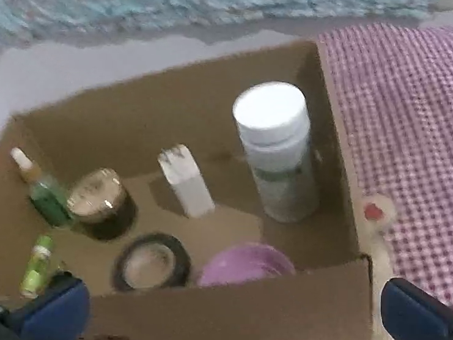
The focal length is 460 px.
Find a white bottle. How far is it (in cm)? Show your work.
Pixel: (269, 114)
Opposite edges: (248, 162), (309, 143)
Span in pixels = √((309 − 248)² + (162 − 143)²) = 64 px
Real span ≈ 4.5 cm
Distance = focal length × real span / span in pixels = 460 × 4.5 / 64 = 32.3 cm
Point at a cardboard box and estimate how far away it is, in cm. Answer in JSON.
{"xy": [119, 128], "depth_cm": 41.4}
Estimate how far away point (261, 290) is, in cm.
22.0
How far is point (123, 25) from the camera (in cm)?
99.6
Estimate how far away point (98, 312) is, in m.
0.244
